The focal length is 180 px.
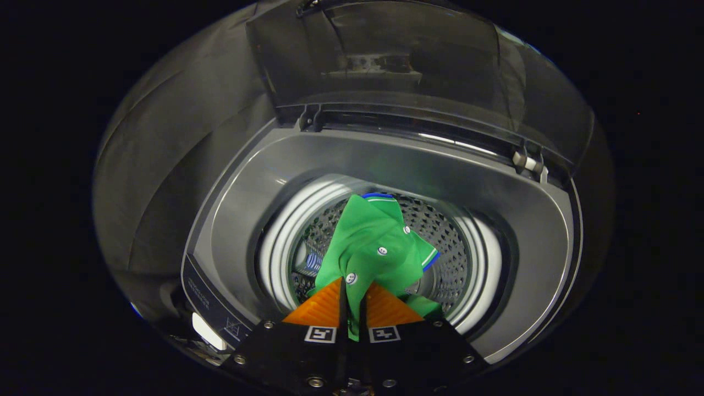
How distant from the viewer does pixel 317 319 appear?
79mm

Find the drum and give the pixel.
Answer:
[444, 259]

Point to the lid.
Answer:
[396, 55]

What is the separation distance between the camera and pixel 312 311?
8.8 centimetres

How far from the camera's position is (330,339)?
56 mm

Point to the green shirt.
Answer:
(373,248)
